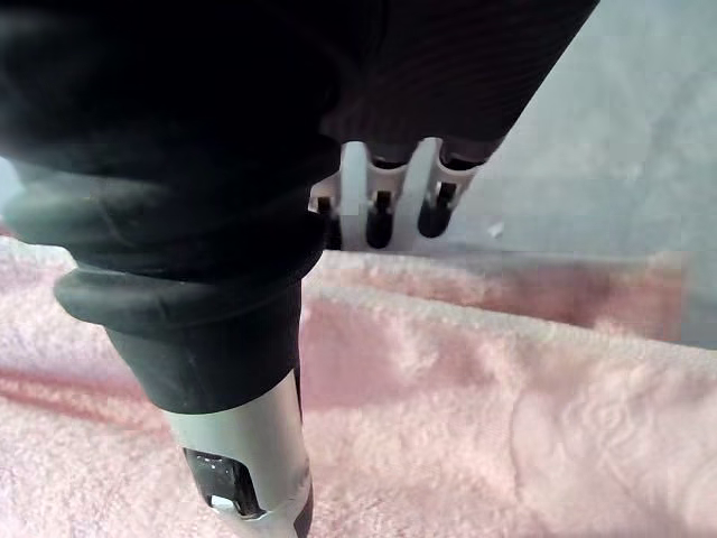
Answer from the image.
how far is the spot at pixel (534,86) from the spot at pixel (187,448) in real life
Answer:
4.3in.
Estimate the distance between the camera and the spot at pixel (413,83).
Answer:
2.8in.
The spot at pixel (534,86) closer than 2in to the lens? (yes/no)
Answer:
No.
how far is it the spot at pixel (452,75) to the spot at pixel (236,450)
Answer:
3.4in.
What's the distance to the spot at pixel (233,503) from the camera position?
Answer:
2.8in.
